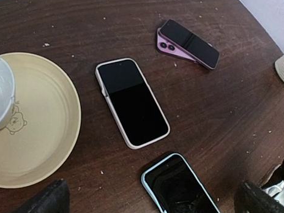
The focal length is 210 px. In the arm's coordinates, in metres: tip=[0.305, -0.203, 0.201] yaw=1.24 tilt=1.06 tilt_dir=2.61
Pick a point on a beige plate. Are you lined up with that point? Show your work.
Beige plate: pixel (41, 138)
Going straight down, the gripper lands at: (104, 203)
Gap right in the picture ≈ -0.097 m
Gap up in the picture ≈ 0.076 m
Picture right, in the arm's axes = (cos(yaw), sin(yaw)) = (cos(1.24), sin(1.24)) = (0.325, 0.946)
Picture up, in the arm's axes = (-sin(yaw), cos(yaw)) = (-0.946, 0.325)
Move = gap right * picture right + gap up * picture up = -0.097 * (0.325, 0.946) + 0.076 * (-0.946, 0.325) = (-0.103, -0.067) m
Target = tip + move = (0.305, -0.203) + (-0.103, -0.067) = (0.202, -0.270) m
Length of the move = sqrt((-0.103)^2 + (-0.067)^2) = 0.123 m
Lined up (within 0.02 m)? 0.123 >= 0.02, so no
